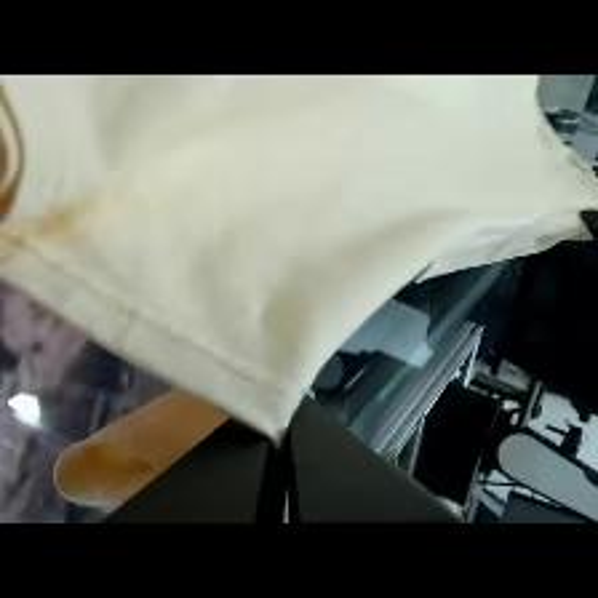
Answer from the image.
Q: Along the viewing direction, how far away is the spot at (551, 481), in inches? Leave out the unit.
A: 29.2
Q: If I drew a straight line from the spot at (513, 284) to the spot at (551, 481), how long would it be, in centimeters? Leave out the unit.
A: 48.2
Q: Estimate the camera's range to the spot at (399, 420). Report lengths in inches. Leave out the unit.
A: 28.5
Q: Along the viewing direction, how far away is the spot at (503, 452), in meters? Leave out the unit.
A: 0.765
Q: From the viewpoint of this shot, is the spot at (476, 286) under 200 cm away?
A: yes
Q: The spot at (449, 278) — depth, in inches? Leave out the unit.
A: 28.7
